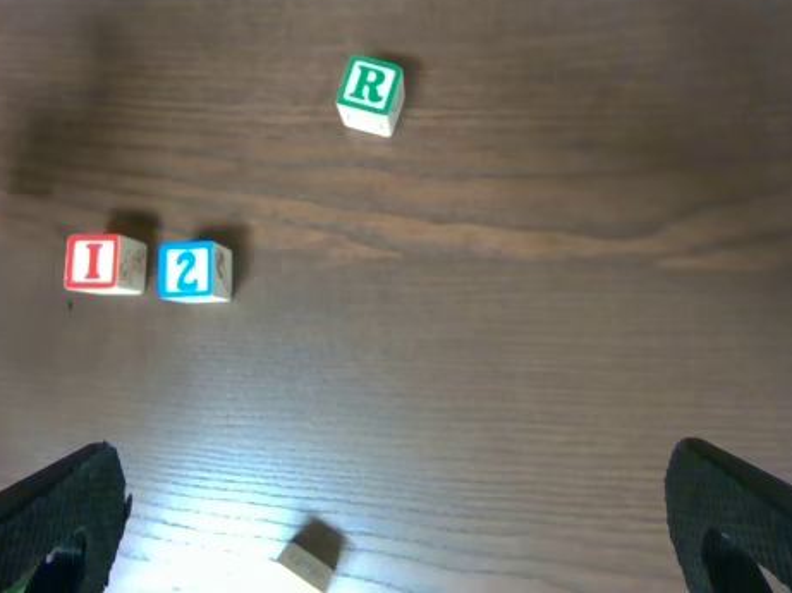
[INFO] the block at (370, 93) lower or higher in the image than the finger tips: higher
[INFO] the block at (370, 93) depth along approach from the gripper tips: 0.24m
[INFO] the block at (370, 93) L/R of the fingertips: left
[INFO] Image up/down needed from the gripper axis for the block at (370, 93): up
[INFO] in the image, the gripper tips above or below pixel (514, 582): above
